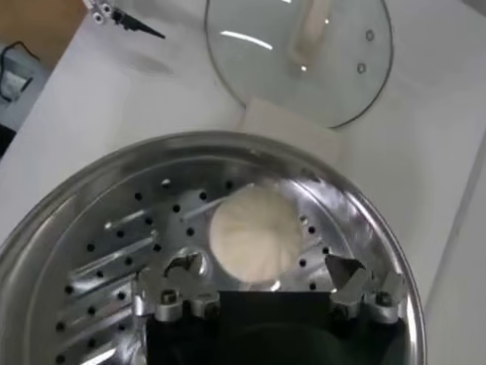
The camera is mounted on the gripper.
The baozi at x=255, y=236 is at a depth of 0.24 meters.
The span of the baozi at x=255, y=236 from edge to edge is 0.07 meters.
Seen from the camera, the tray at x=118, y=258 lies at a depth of 0.26 meters.
